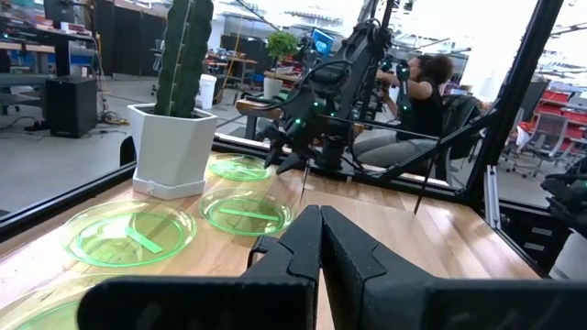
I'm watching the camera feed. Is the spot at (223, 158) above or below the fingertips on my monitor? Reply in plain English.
The spot at (223, 158) appears above the fingertips in the photo.

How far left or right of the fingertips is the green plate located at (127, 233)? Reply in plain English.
The side offset from the fingertips to the green plate located at (127, 233) works out to 240 mm to the left.

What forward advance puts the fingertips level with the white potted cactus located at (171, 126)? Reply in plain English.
The forward distance from the fingertips along the approach axis to the white potted cactus located at (171, 126) is 361 mm.

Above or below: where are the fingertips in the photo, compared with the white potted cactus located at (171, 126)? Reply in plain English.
In the photo, the fingertips are below the white potted cactus located at (171, 126).

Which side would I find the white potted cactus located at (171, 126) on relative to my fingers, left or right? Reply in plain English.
Horizontally, the white potted cactus located at (171, 126) is offset from the gripper to the left.

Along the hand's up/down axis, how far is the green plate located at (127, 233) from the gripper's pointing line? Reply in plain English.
In the wrist camera image, the vertical offset of the green plate located at (127, 233) from the gripper's pointing line is 165 mm down.

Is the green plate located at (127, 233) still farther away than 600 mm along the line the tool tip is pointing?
Nope

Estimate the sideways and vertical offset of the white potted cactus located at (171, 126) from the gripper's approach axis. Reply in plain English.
To line the gripper up with the white potted cactus located at (171, 126) in its own frame, it should move 206 mm to the left and 43 mm down.

